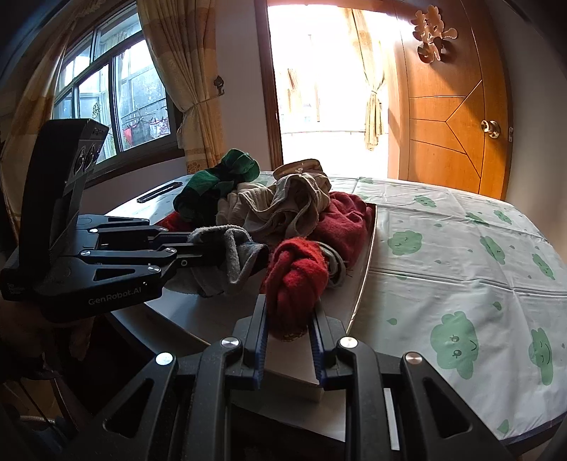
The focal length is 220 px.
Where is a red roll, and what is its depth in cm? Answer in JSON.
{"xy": [298, 277], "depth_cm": 10.2}
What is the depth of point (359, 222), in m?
0.211
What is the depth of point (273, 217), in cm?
20.0
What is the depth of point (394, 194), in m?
0.379
